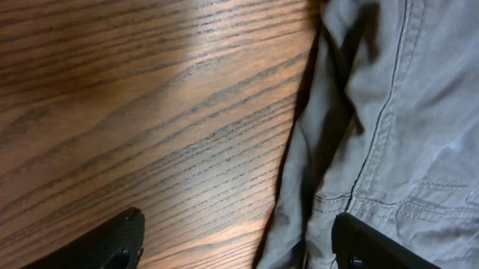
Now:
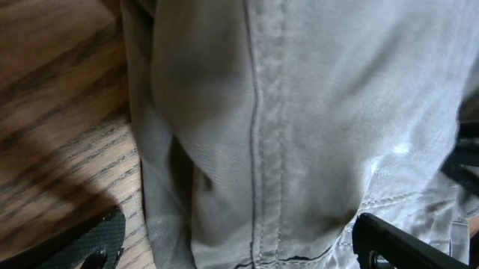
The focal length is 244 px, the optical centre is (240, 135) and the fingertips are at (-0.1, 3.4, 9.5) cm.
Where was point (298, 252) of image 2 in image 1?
[378, 196]
